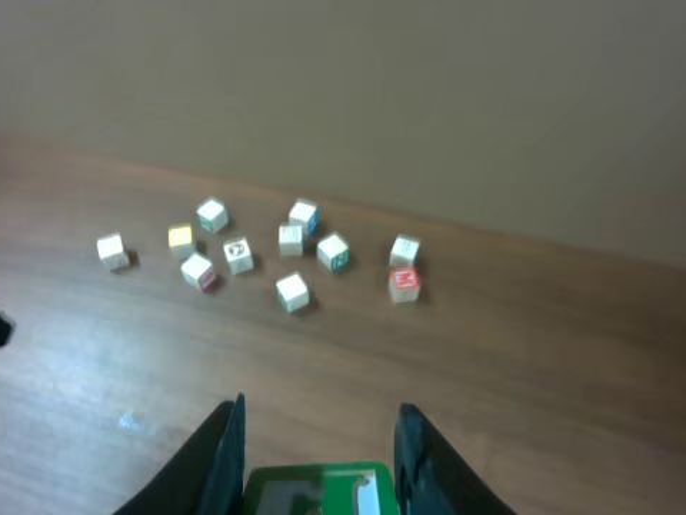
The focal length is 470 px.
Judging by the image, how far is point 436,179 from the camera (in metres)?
0.627

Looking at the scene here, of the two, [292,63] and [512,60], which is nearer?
[512,60]

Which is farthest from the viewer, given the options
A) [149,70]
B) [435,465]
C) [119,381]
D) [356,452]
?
[149,70]

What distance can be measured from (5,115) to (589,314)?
3.096 ft

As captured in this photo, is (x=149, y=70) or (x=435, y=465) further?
(x=149, y=70)

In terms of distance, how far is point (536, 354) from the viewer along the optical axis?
21.65 inches

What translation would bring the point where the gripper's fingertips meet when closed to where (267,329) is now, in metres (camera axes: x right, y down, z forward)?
(-0.087, 0.053, 0.468)

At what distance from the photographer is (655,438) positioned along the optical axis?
1.614 feet

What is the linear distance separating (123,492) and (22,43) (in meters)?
0.606

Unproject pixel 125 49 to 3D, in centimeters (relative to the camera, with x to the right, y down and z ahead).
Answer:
(-28.3, -27.1, 58.6)

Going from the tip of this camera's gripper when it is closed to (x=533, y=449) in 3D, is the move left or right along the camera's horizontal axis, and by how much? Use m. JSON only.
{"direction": "right", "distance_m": 0.200}

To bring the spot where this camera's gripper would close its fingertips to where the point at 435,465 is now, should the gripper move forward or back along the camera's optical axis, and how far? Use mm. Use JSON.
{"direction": "back", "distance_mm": 26}

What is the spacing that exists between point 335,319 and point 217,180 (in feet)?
1.025

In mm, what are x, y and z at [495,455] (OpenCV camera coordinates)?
(155, 202, 477)

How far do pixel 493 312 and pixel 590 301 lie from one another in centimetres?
12.8

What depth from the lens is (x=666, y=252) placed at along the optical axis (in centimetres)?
62.2

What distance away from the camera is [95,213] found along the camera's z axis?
26.80 inches

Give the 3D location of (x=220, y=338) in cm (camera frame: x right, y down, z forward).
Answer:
(-14.8, 9.8, 55.5)

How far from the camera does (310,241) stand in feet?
2.137

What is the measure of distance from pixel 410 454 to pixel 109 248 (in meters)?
0.616

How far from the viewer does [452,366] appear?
0.537 metres

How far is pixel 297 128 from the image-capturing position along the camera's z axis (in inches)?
24.33

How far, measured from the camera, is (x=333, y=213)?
2.244ft

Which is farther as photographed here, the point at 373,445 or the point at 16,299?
the point at 16,299

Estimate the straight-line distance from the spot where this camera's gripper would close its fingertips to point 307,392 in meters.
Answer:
0.437

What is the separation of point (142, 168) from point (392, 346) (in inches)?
19.72

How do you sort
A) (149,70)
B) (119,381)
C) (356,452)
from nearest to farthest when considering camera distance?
(356,452), (119,381), (149,70)
